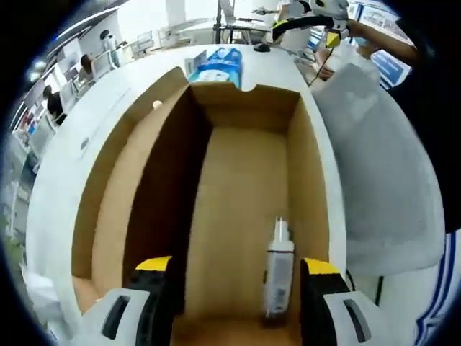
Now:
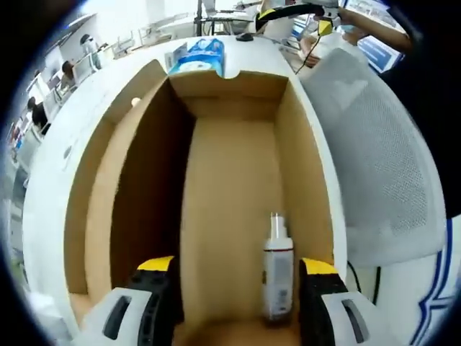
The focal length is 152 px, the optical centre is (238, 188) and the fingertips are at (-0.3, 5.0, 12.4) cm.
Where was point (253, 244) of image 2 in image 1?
[257, 245]
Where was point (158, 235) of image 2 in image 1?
[170, 230]
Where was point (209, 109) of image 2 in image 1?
[226, 117]
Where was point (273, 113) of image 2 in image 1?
[284, 125]
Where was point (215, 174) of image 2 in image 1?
[228, 179]
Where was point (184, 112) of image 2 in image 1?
[203, 118]
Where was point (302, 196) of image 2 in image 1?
[305, 202]
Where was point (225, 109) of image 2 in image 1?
[240, 119]
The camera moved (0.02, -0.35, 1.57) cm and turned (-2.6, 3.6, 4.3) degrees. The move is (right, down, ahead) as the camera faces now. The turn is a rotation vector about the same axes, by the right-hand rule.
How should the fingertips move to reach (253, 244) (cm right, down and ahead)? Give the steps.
In image 1: (257, 245)
Lens distortion: small
Corrected for the turn = (257, 245) rotated by (2.6, -3.6, -4.3) degrees = (251, 236)
Disparity in y = 236 − 244 = -8 px, too small to triangulate
Depth by eye ≈ 16.4 cm
Right of the camera ≈ 1.7 cm
Down from the camera ≈ 6.3 cm
Offset = (right, down, depth) − fingertips = (1.7, 6.3, 16.4) − (-0.3, 5.0, 12.4) = (2.0, 1.3, 4.0) cm
Would the fingertips close on that exact spot? no
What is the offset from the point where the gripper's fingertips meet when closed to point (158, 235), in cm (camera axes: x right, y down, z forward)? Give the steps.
In image 1: (170, 230)
Lens distortion: too large to triangulate
Depth by eye ≈ 13.8 cm
Right of the camera ≈ -8.4 cm
Down from the camera ≈ 4.9 cm
Offset = (right, down, depth) − fingertips = (-8.4, 4.9, 13.8) − (-0.3, 5.0, 12.4) = (-8.1, -0.1, 1.4) cm
Would the fingertips close on that exact spot? no
